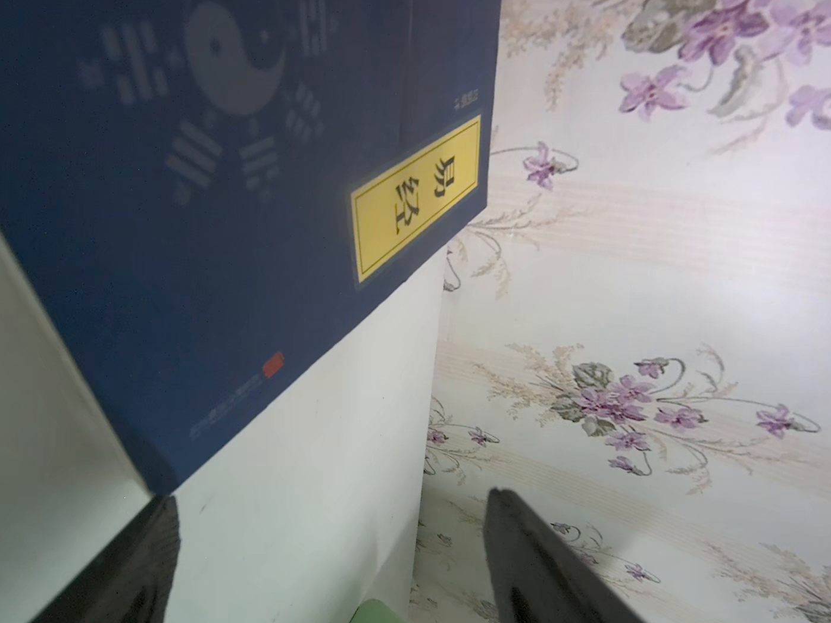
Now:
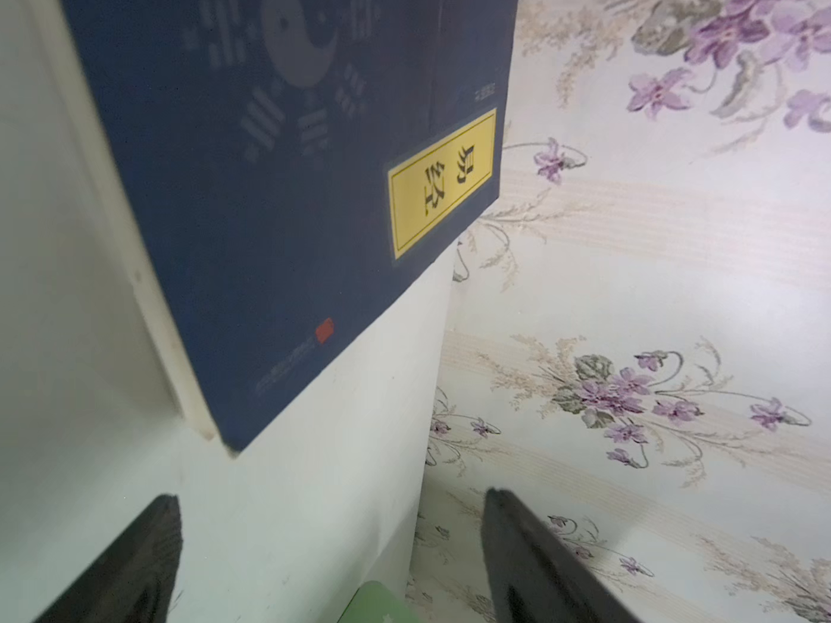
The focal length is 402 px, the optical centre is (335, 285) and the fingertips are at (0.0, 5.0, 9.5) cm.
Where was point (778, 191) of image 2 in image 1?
[781, 192]
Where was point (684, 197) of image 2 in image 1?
[682, 200]
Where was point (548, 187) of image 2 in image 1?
[539, 193]
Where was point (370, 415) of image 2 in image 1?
[359, 435]
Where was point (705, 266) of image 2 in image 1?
[706, 271]
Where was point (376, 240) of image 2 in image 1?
[336, 267]
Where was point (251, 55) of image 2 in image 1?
[175, 85]
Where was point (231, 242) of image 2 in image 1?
[160, 293]
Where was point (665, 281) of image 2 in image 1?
[664, 286]
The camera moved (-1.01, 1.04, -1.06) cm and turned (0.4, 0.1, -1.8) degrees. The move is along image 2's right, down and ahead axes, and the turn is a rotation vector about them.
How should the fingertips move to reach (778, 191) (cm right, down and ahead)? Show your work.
Same point in image 1: (781, 192)
Lens distortion: small
Corrected for the turn = (781, 192) rotated by (-0.4, -0.1, 1.8) degrees = (781, 209)
Disparity in y = 209 − 191 = 18 px
Pixels from centre = 209 − 285 = -76 px
Depth = (focal length × move down − pixels from centre × move ahead) ÷ disparity = (402 × 1.04 − (-76) × (-1.06)) ÷ 18 = (418.08 − 80.56) ÷ 18 = 337.52 ÷ 18 = 18.8 cm
Right of the camera ≈ 20.8 cm
Down from the camera ≈ -4.1 cm
Offset = (right, down, depth) − fingertips = (20.8, -4.1, 18.8) − (0.0, 5.0, 9.5) = (20.8, -9.1, 9.3) cm
Would closing now pinch that exact spot? no
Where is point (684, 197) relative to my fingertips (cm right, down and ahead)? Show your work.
Same point in image 1: (682, 200)
Lens distortion: small
Corrected for the turn = (682, 200) rotated by (-0.4, -0.1, 1.8) degrees = (683, 214)
Disparity in y = 214 − 197 = 17 px
Pixels from centre = 214 − 285 = -71 px
Depth = (focal length × move down − pixels from centre × move ahead) ÷ disparity = (402 × 1.04 − (-71) × (-1.06)) ÷ 17 = (418.08 − 75.26) ÷ 17 = 342.82 ÷ 17 = 20.2 cm
Right of the camera ≈ 17.6 cm
Down from the camera ≈ -4.2 cm
Offset = (right, down, depth) − fingertips = (17.6, -4.2, 20.2) − (0.0, 5.0, 9.5) = (17.6, -9.2, 10.7) cm
Would closing now pinch that exact spot? no
